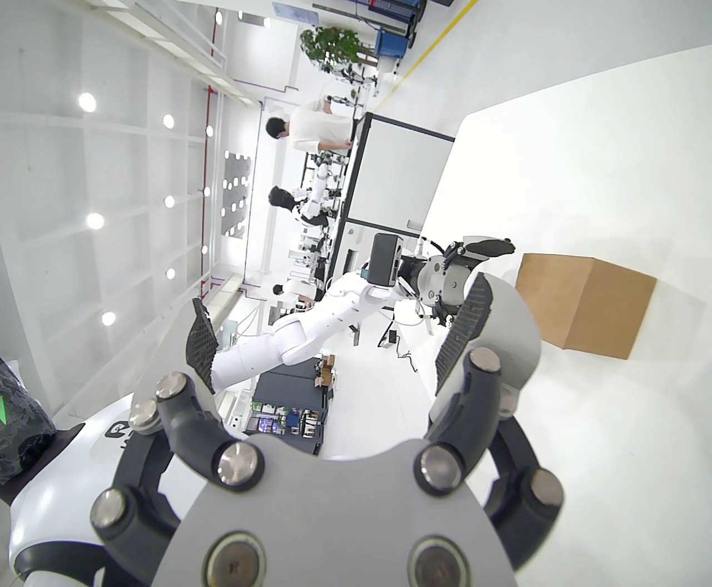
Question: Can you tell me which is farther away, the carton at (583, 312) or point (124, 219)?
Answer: Point (124, 219) lies farther out.

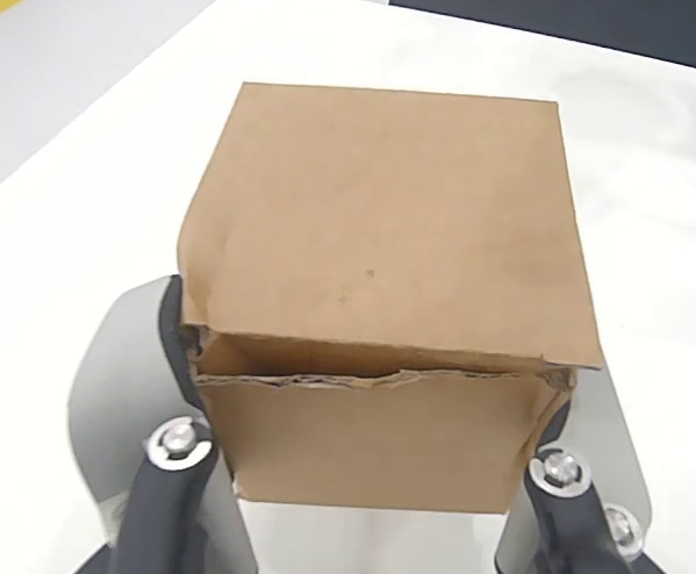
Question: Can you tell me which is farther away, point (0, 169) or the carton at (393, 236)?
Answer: Point (0, 169) lies farther out.

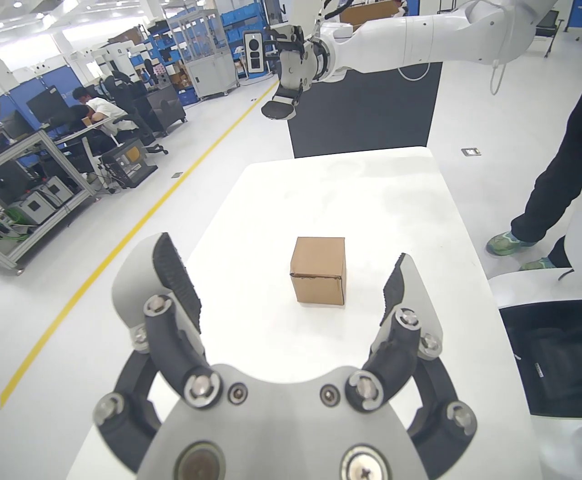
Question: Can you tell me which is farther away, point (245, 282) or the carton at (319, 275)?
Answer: Point (245, 282) lies farther out.

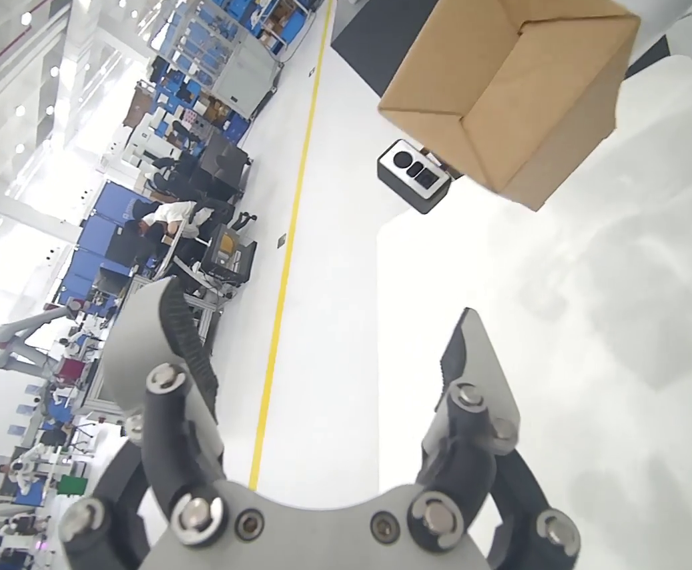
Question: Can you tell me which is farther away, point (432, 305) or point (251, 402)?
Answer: Point (251, 402) lies farther out.

